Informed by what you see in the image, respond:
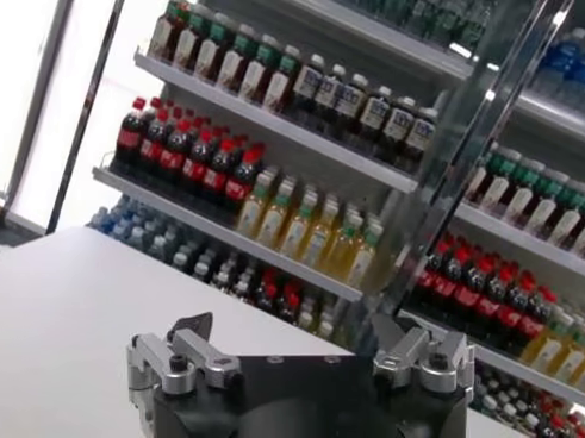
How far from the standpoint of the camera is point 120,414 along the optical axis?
14.05 inches

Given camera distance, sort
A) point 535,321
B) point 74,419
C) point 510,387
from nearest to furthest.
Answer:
point 74,419 < point 535,321 < point 510,387

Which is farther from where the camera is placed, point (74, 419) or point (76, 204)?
point (76, 204)

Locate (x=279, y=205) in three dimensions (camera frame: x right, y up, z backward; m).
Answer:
(-0.040, 0.040, -1.157)

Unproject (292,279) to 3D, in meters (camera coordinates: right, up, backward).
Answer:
(-0.002, -0.204, -1.338)

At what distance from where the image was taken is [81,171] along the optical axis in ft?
5.543

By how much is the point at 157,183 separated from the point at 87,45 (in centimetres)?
98.9

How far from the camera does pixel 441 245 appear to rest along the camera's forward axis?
1169 millimetres

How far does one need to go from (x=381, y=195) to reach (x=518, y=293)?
538mm

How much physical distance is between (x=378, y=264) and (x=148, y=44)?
93.0 cm

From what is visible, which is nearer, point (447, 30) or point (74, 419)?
point (74, 419)

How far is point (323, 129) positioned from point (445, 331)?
27.31 inches

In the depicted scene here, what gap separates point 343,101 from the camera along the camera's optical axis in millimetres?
1127

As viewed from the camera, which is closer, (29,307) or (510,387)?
(29,307)

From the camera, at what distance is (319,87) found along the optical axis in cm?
112.2

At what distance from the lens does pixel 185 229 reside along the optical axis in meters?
1.365

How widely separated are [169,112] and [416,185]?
80.0 cm

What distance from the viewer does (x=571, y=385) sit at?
1.213 meters

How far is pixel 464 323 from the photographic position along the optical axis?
1.209m

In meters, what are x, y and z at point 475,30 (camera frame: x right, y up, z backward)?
(0.495, 0.510, -1.092)

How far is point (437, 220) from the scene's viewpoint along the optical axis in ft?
3.373

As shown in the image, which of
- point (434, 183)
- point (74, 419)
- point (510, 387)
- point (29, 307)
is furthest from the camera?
point (510, 387)

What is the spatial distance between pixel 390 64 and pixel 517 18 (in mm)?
419
